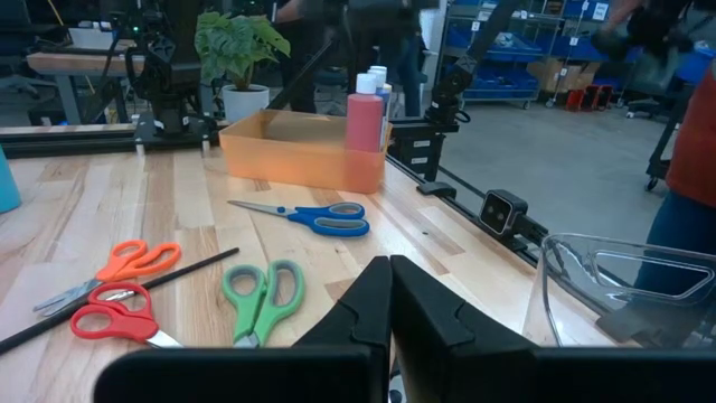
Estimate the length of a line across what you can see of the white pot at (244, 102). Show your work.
Actual size ≈ 9.3 cm
Opposite edges: (223, 104), (269, 97)
Size in pixels = sqrt((269 - 223)^2 + (104 - 97)^2) = 47 px
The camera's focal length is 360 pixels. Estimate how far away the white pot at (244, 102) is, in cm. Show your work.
Depth = focal length * actual size / size in pixels = 360 * 9.3 / 47 = 71.2 cm
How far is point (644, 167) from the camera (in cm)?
325.2
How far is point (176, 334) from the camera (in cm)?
28.9
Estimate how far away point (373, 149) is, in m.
0.523
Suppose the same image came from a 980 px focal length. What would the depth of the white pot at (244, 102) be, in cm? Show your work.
Depth = focal length * actual size / size in pixels = 980 * 9.3 / 47 = 193.9 cm
